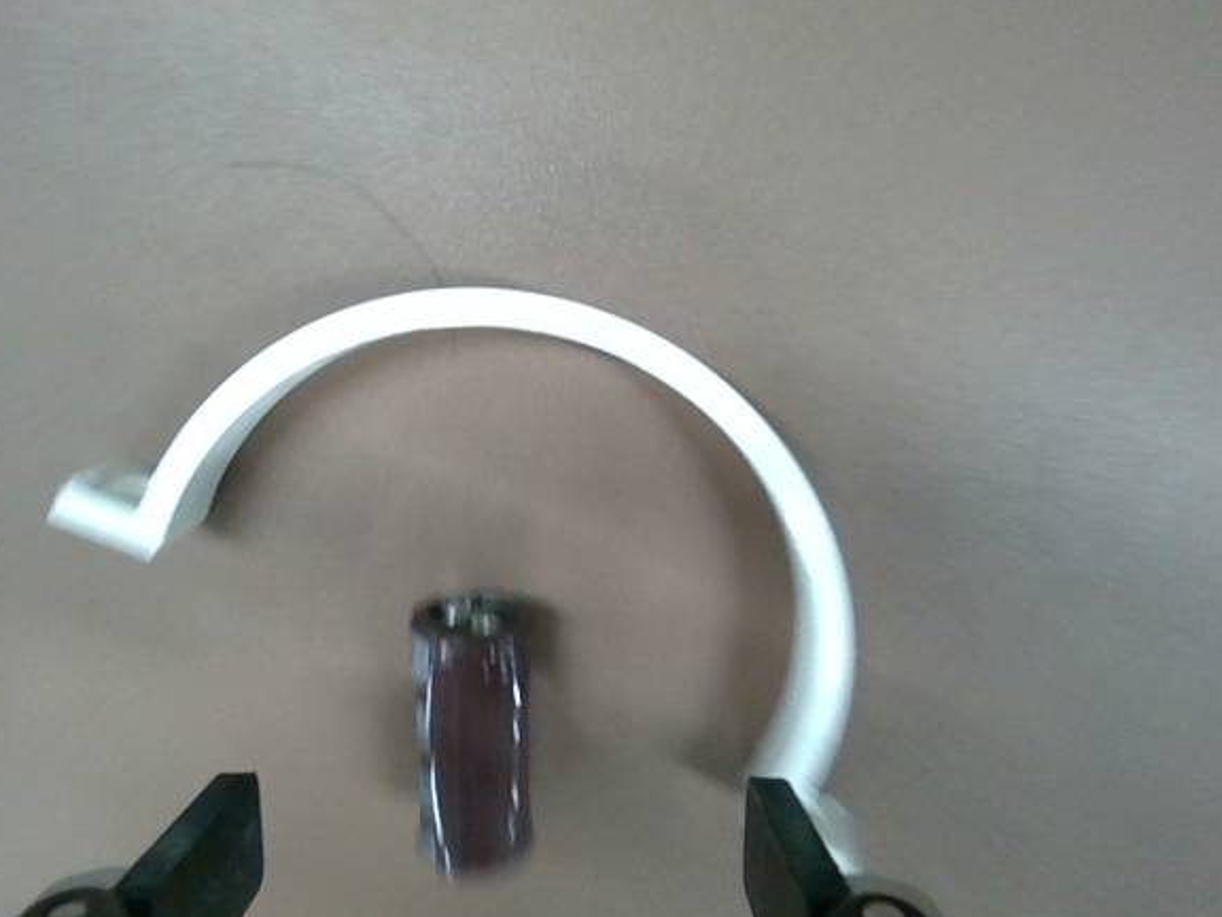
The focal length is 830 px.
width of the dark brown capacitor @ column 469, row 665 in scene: 2.5 centimeters
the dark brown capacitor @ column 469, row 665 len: 6.5 centimeters
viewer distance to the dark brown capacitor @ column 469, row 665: 18.2 centimeters
